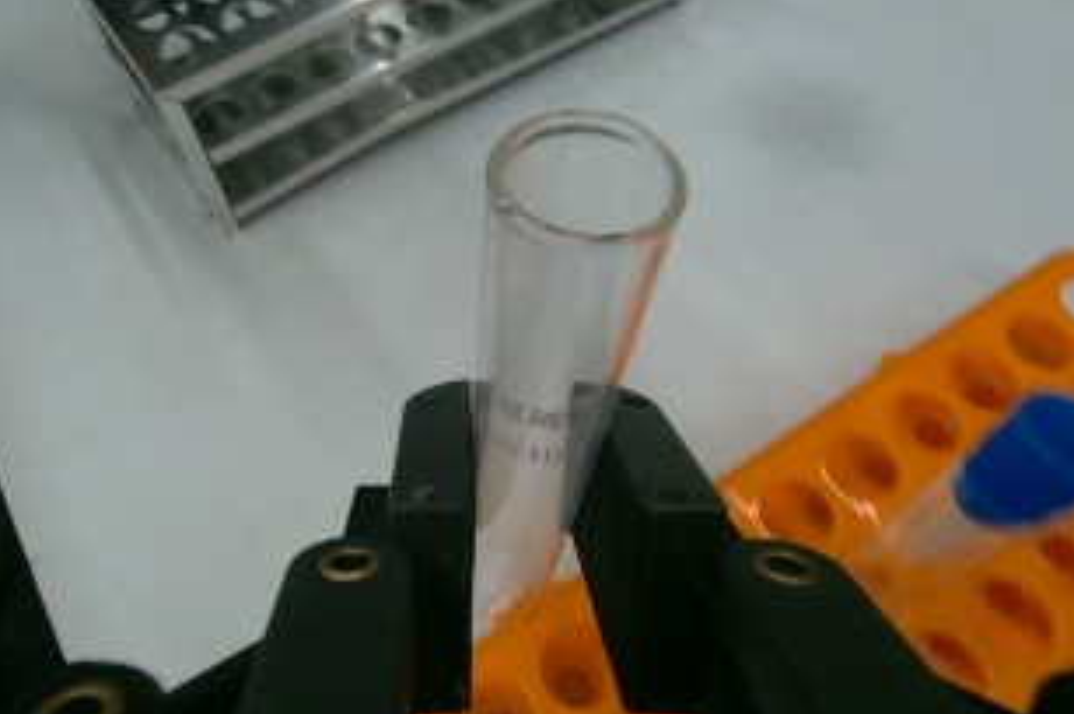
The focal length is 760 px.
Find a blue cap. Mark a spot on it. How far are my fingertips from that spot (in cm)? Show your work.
Where the fingertips would meet: at (506, 443), depth ≈ 11.2 cm
Blue cap: at (1051, 456), depth ≈ 10.6 cm
Ahead = object depth - fingertip depth = 10.6 - 11.2 = -0.6 cm
Right of the fingertips ≈ 7.7 cm
Down from the fingertips ≈ 0.2 cm
Straight-line distance = sqrt(ahead^2 + right^2 + down^2) = sqrt((-0.6)^2 + 7.7^2 + 0.2^2) = 7.7 cm
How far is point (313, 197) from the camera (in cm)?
31.5
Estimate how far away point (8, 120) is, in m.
0.351
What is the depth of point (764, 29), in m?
0.348
